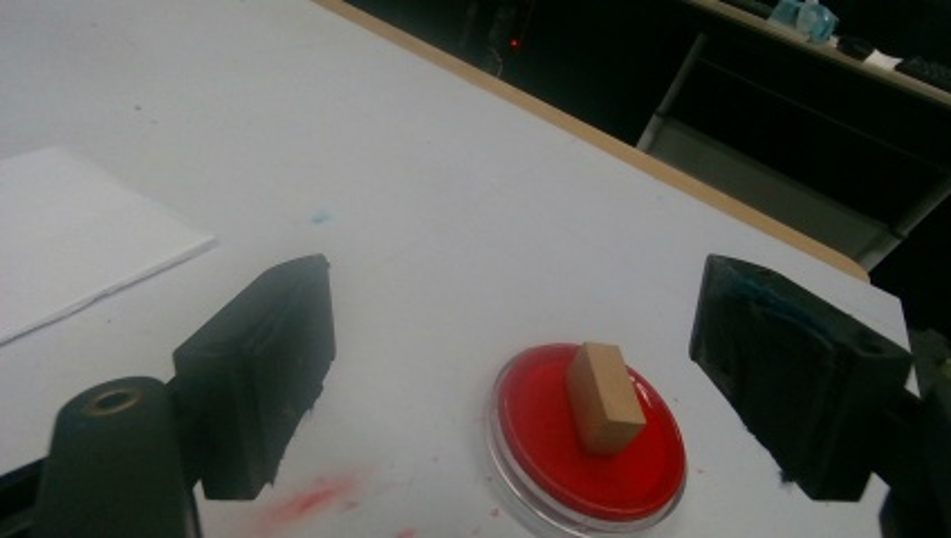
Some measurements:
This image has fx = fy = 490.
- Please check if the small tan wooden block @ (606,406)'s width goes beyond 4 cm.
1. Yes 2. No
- 2. No
